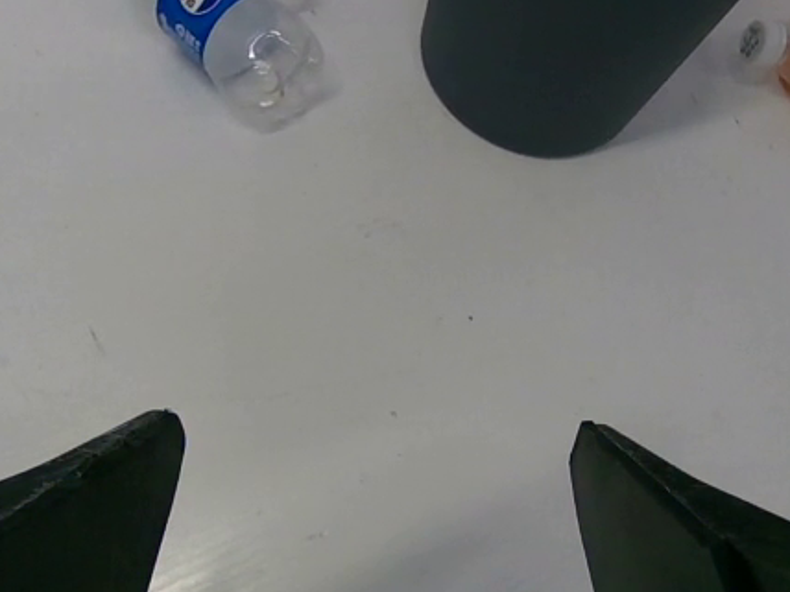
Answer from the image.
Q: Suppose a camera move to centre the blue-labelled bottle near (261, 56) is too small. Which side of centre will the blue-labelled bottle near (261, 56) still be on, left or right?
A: Left.
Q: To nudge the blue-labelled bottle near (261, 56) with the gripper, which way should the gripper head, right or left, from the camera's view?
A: Left.
